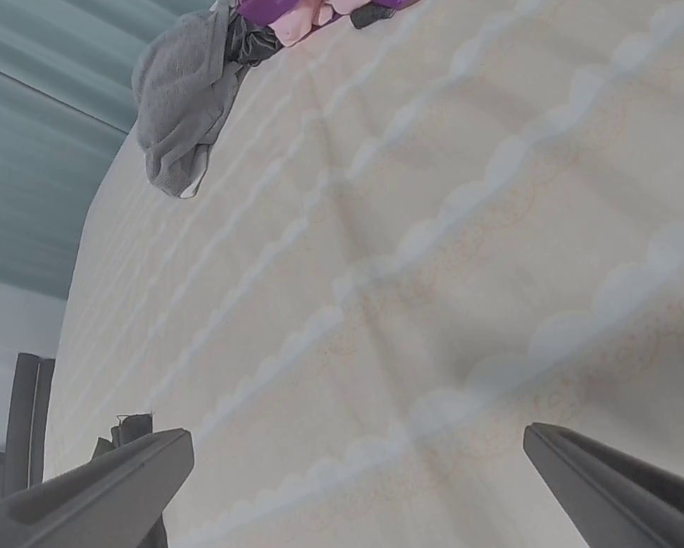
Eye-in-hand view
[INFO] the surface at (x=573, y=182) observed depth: 5.1 inches
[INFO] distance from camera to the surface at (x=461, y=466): 5.1 inches
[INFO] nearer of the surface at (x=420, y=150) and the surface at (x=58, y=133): the surface at (x=420, y=150)
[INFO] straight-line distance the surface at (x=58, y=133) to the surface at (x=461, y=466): 80.0 inches
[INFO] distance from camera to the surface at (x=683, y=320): 3.6 inches
